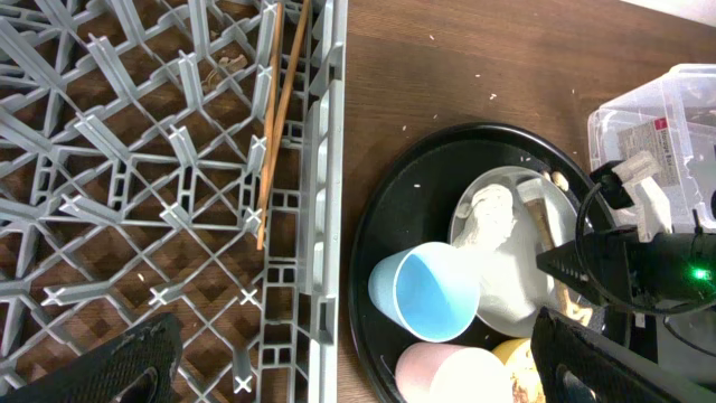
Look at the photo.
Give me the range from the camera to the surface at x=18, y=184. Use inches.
Somewhere near 10.9 inches.
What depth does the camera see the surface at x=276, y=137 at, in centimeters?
It's 32.4 centimeters away.
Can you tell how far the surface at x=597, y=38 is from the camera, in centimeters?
About 53.9 centimeters.
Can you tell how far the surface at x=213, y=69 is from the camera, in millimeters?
The surface at x=213, y=69 sits about 337 millimeters away.
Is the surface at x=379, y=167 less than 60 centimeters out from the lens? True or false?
True
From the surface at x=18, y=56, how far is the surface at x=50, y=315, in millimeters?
Just about 187 millimeters.
